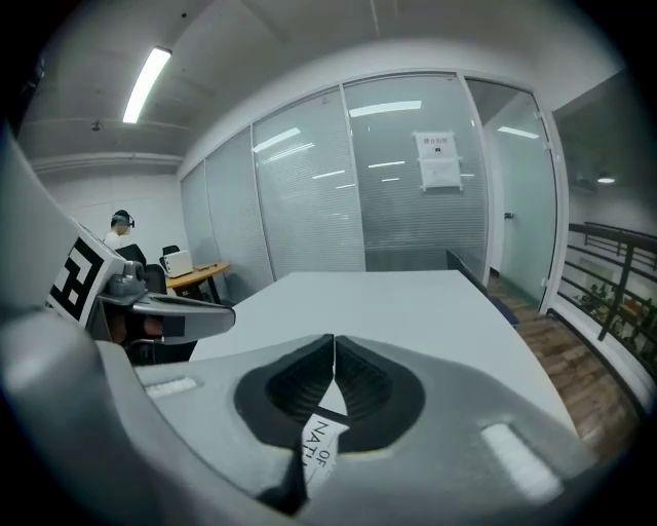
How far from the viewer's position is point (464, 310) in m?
0.386

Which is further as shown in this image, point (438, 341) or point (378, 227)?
point (378, 227)

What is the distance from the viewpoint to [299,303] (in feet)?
1.972

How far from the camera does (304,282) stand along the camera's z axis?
2.716 feet

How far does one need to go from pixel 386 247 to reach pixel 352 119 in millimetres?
1167

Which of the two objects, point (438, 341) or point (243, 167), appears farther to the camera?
point (243, 167)

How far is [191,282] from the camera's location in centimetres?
112.8

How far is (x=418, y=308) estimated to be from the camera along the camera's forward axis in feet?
1.496

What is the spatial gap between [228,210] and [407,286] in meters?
2.215

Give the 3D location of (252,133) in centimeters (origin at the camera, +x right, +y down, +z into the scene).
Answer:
(-94.8, -145.3, 140.1)

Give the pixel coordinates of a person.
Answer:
(121, 231)

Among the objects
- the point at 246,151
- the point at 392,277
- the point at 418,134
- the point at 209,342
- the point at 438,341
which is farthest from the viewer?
the point at 246,151

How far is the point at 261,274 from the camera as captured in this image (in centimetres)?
188.5

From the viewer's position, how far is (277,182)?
1472 millimetres

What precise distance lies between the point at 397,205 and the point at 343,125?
2.823 feet

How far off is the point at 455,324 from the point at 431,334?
86 mm

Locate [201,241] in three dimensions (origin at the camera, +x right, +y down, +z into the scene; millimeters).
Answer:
(-2279, -278, 2219)

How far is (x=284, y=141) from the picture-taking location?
1.328 meters
